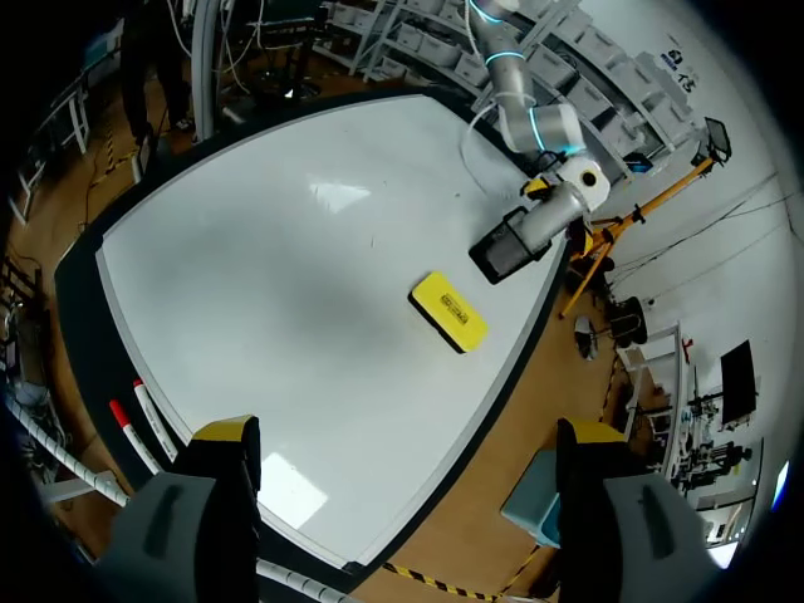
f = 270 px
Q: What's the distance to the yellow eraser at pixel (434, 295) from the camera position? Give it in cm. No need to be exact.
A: Its depth is about 33 cm.
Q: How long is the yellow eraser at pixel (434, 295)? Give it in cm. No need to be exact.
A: About 11 cm, I think.
